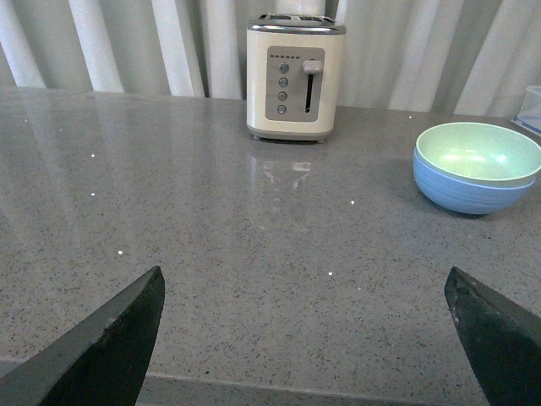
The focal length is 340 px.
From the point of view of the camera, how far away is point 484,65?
70.8 centimetres

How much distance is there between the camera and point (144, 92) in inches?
33.55

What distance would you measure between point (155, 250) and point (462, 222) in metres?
0.35

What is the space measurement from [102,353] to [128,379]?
1.5 centimetres

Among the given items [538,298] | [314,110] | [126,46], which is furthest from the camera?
[126,46]

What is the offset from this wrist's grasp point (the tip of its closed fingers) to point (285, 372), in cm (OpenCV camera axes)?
(0.1, 9.2, 12.9)

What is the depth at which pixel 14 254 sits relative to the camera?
0.33 meters

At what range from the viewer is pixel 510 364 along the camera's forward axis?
0.08 metres

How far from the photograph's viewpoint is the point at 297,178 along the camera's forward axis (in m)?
0.48

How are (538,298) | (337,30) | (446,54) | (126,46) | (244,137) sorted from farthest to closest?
1. (126,46)
2. (446,54)
3. (244,137)
4. (337,30)
5. (538,298)

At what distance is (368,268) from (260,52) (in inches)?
13.81

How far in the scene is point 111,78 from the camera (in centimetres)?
80.8

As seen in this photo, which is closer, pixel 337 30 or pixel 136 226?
pixel 136 226

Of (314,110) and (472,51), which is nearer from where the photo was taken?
(314,110)

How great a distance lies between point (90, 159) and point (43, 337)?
1.082 feet

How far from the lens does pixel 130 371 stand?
8.1 cm

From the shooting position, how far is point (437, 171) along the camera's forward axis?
369 mm

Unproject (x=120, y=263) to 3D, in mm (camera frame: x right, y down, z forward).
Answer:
(-142, 53, 319)

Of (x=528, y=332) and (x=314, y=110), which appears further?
(x=314, y=110)

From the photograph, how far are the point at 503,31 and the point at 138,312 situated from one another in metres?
0.85

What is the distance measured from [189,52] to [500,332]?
81.2 centimetres

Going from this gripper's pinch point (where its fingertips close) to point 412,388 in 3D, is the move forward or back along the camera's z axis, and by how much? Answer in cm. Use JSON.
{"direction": "forward", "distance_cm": 12.1}

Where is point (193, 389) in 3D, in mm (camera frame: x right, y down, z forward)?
(-52, 123, 226)

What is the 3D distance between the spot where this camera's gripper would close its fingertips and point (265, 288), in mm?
201

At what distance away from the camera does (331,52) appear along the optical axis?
48.7 cm

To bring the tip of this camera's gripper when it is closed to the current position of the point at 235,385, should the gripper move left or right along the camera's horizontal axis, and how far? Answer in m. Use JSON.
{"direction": "left", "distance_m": 0.032}

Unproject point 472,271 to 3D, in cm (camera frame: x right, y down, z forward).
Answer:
(19.5, 6.1, 32.2)
